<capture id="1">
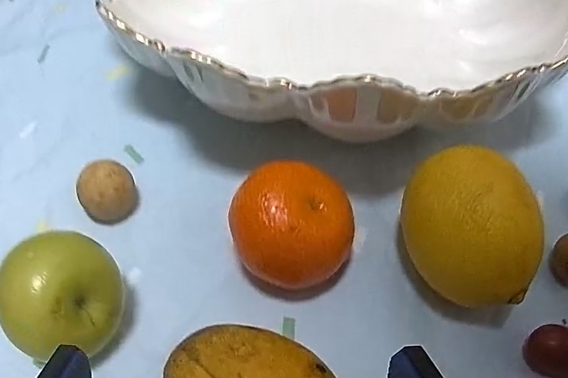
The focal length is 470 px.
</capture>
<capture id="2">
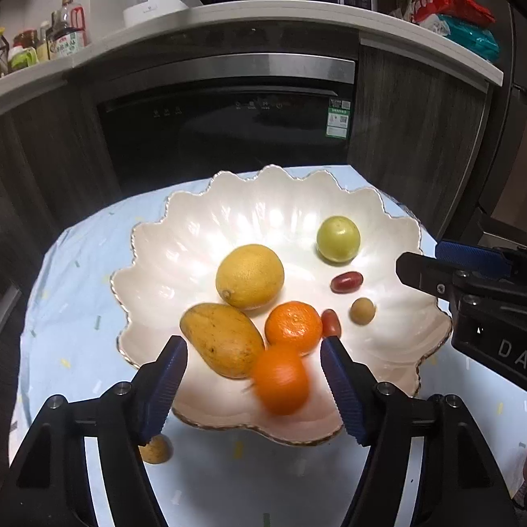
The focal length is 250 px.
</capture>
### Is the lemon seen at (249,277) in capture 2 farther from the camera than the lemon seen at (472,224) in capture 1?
yes

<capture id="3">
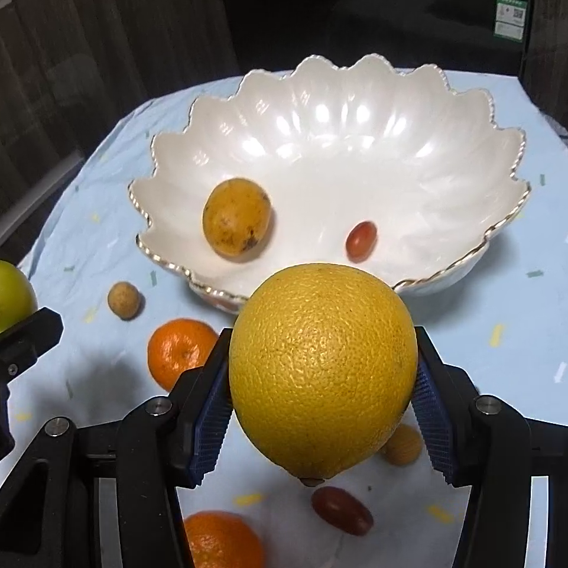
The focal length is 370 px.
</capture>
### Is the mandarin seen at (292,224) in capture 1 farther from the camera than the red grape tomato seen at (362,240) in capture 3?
no

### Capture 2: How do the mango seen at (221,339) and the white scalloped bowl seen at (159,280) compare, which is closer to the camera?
the mango

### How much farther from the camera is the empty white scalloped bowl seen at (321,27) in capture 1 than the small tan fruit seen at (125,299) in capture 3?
3.8cm

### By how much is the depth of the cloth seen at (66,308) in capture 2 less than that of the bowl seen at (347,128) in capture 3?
11.0cm

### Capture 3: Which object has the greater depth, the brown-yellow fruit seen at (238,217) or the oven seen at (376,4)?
the oven

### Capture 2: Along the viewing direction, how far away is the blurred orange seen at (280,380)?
about 14.1cm

